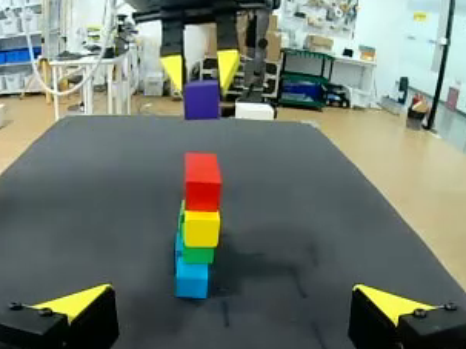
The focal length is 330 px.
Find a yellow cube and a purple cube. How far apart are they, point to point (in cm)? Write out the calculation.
Yellow cube: at (202, 225), depth ~ 28.0 cm
Purple cube: at (202, 91), depth ~ 26.8 cm
Offset across the image ~ 11.5 cm
Depth offset = 28.0 - 26.8 = 1.2 cm
Distance = sqrt(offset across the image**2 + depth offset**2) = sqrt(11.5**2 + 1.2**2) = 11.6 cm
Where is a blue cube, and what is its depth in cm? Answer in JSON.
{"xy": [193, 275], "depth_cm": 29.4}
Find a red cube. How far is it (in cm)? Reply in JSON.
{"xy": [202, 179], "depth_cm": 27.9}
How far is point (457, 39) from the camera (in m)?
3.326
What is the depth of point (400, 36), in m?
4.411
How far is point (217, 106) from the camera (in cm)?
27.3
